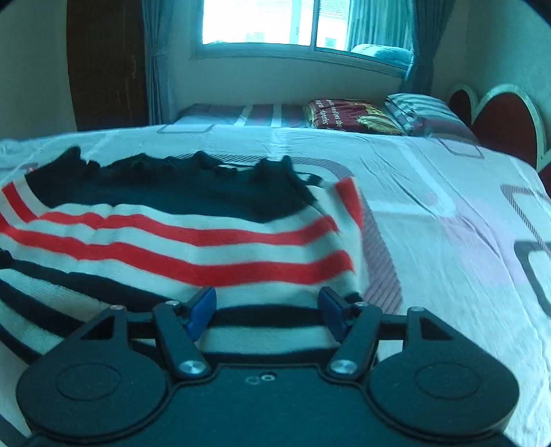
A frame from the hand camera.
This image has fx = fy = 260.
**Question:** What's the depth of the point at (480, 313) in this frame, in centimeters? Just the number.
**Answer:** 15.9

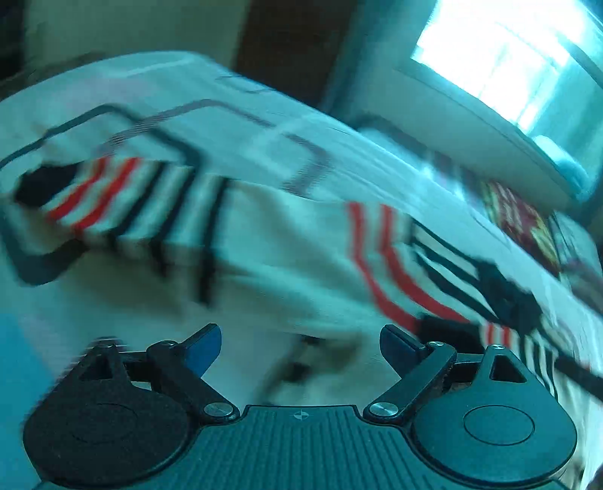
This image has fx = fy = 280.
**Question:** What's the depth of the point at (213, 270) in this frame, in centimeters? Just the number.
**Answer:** 18.9

